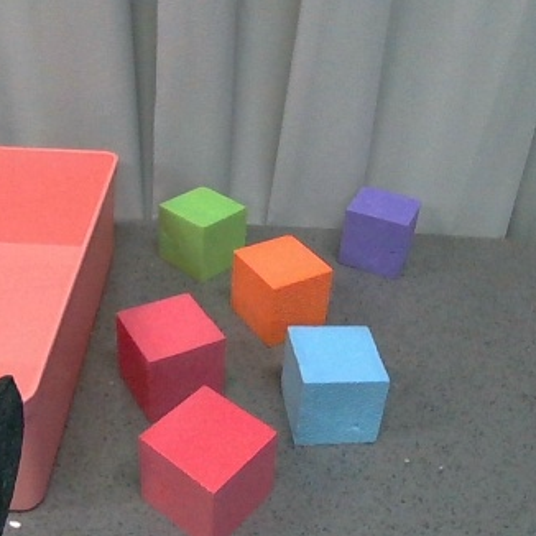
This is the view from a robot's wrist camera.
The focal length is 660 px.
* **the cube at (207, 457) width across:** 8.2cm.
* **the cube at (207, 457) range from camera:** 37.4cm.
